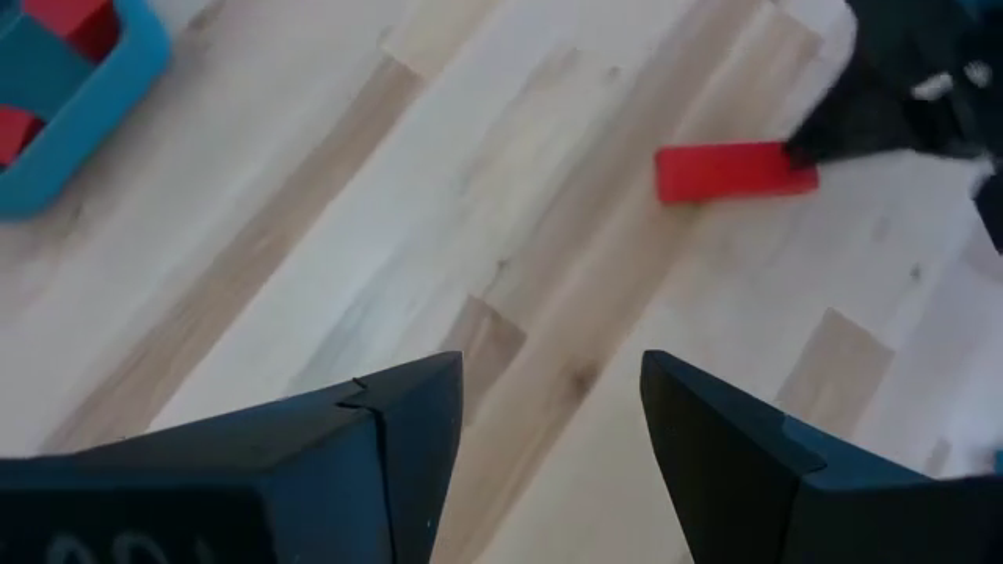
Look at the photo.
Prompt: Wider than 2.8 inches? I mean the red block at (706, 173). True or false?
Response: False

